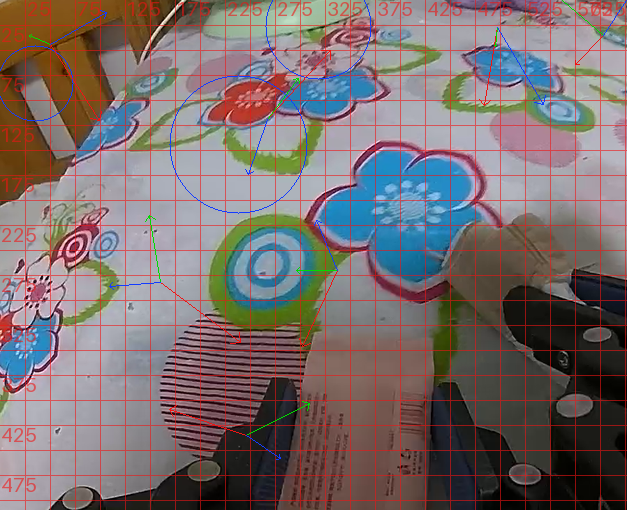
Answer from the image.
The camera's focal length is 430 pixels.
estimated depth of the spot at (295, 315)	16 centimetres
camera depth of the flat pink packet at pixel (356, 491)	10 centimetres
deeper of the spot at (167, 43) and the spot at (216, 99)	The spot at (167, 43)
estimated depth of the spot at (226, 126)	26 centimetres
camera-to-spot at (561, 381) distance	12 centimetres
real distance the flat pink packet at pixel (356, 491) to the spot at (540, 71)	30 centimetres
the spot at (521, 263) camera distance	12 centimetres
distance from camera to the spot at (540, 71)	27 centimetres
